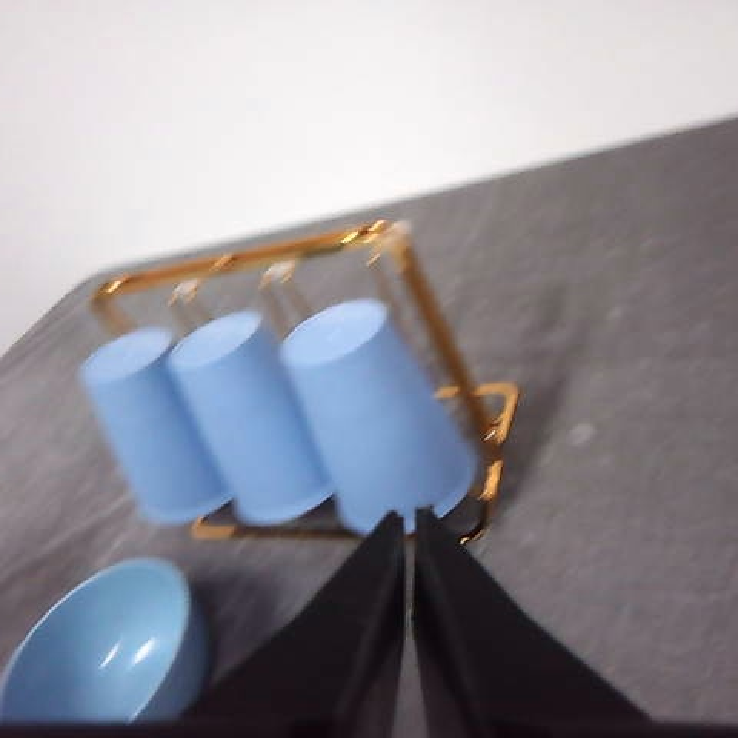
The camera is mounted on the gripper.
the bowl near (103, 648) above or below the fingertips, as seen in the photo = Below.
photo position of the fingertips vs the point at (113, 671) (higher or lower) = Higher.
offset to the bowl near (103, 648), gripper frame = 18.3 cm to the left, 23.9 cm down and 22.7 cm forward.
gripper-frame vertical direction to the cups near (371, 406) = Down.
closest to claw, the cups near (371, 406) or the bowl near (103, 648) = The cups.
